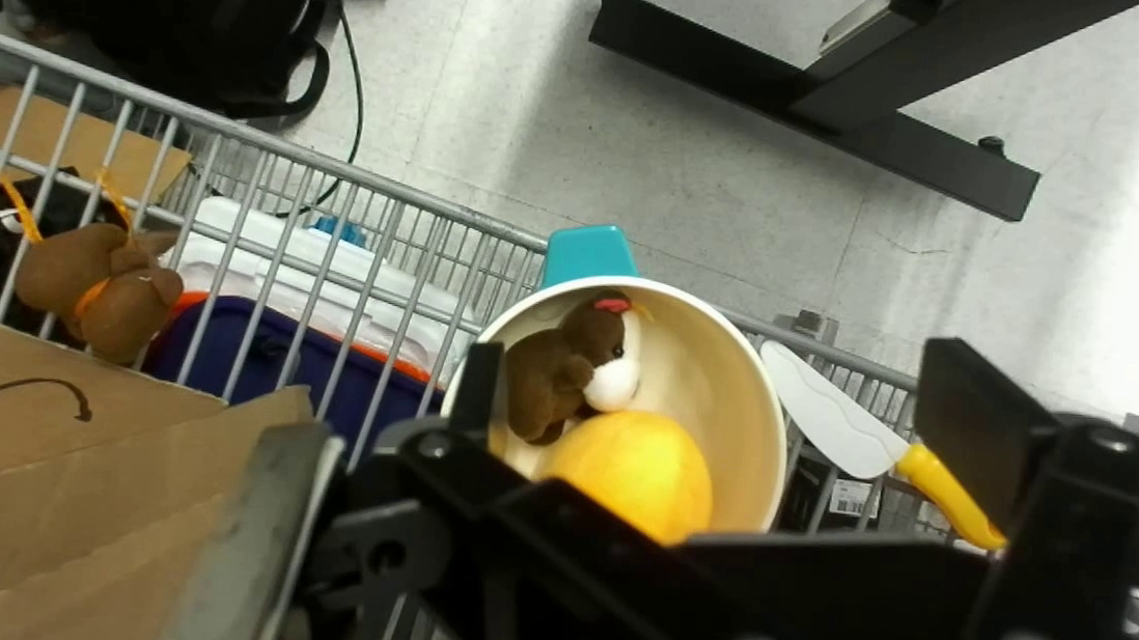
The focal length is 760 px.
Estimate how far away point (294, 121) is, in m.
1.027
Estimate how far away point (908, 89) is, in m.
0.752
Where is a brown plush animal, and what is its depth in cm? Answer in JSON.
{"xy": [549, 383], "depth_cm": 28.1}
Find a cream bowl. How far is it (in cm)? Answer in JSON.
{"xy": [731, 383], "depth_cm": 28.3}
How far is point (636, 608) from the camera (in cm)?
7.8
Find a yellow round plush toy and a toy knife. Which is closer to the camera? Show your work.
Yellow round plush toy: pixel (636, 476), depth ≈ 26.9 cm
Toy knife: pixel (839, 425), depth ≈ 32.9 cm
Comparison: 26.9 < 32.9
Answer: yellow round plush toy
